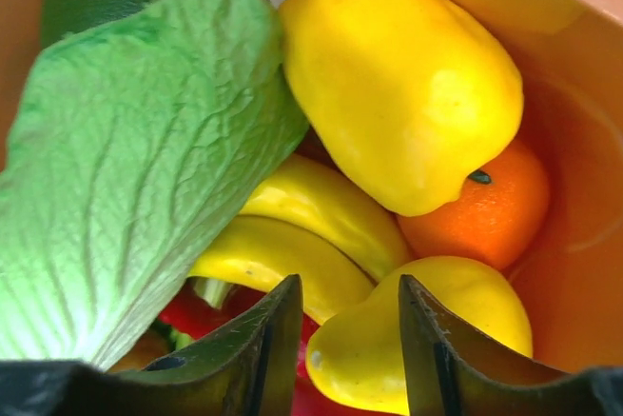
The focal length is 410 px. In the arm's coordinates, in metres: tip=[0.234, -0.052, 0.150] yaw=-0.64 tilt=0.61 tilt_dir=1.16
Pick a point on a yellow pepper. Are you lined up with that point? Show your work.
Yellow pepper: at (404, 76)
Where the gripper would land if lowered straight down: (368, 238)
Offset right in the image ≈ 0.017 m
Offset up in the image ≈ 0.070 m
Image right, in the arm's axes = (cos(yaw), sin(yaw)) = (cos(-0.64), sin(-0.64)) = (0.802, -0.597)
Image up, in the arm's axes = (-sin(yaw), cos(yaw)) = (0.597, 0.802)
Move = offset right · image right + offset up · image up = 0.017 · (0.802, -0.597) + 0.070 · (0.597, 0.802) = (0.055, 0.046) m
Target = tip + move = (0.234, -0.052) + (0.055, 0.046) = (0.289, -0.006) m
Distance to move = √(0.055² + 0.046²) = 0.072 m
Lined up (within 0.02 m)? 0.072 ≥ 0.02, so no
